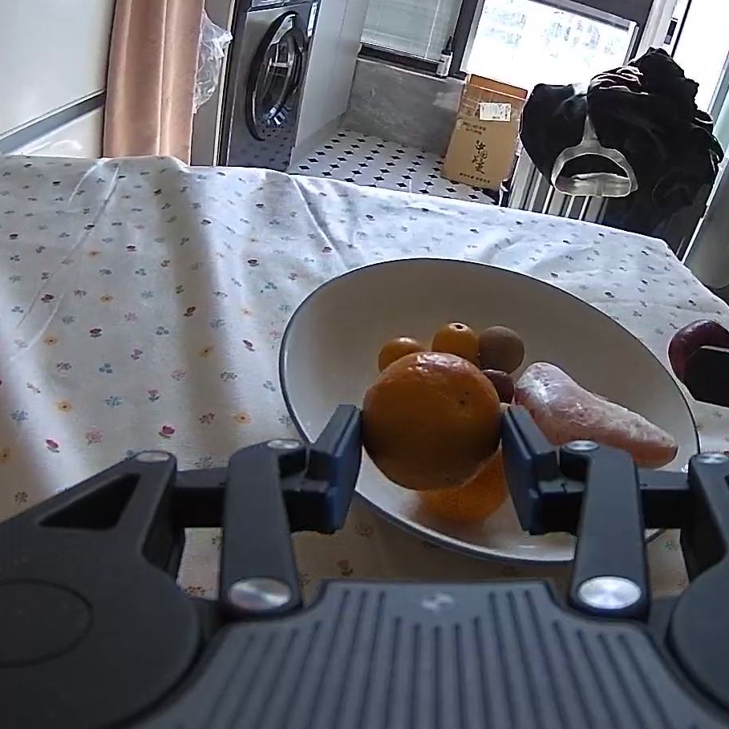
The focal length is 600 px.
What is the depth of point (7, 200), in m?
0.360
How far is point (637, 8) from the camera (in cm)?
242.6
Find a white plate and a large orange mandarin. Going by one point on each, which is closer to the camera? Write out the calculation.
White plate: pixel (336, 334), depth ≈ 29.4 cm
Large orange mandarin: pixel (430, 414), depth ≈ 14.5 cm
Compare the depths: 14.5 < 29.4
Closer to the camera: large orange mandarin
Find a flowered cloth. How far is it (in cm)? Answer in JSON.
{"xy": [20, 323], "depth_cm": 26.4}
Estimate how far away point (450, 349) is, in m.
0.316
